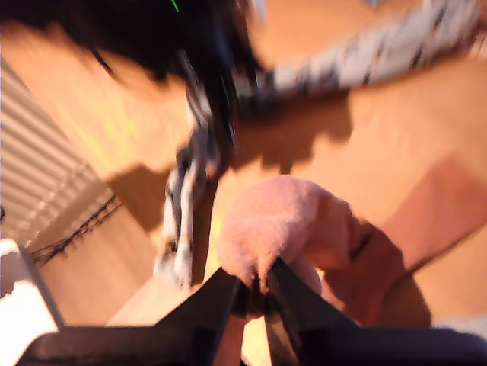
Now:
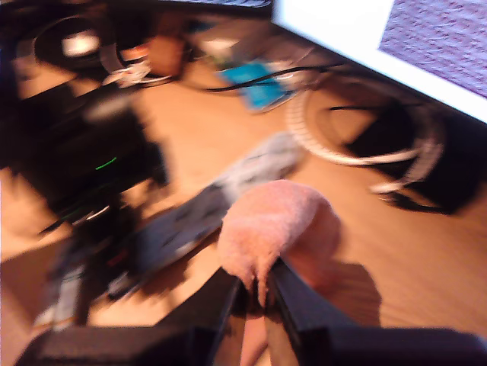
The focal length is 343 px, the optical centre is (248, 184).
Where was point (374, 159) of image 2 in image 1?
out of view
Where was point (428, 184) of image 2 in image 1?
out of view
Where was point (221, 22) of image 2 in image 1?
out of view
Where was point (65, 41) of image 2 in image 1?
out of view
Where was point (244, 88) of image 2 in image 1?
out of view
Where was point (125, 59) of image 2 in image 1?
out of view
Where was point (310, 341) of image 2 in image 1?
on the gripper
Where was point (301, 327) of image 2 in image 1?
on the gripper
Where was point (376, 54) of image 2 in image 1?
out of view
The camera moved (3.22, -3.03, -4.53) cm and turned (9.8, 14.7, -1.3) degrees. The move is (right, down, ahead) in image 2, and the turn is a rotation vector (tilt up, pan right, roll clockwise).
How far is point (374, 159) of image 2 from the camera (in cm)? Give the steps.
Same point in image 1: out of view, so can't triangulate
Estimated depth ≈ 49.1 cm
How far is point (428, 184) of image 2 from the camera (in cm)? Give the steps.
Same point in image 1: out of view, so can't triangulate
Estimated depth ≈ 47.4 cm
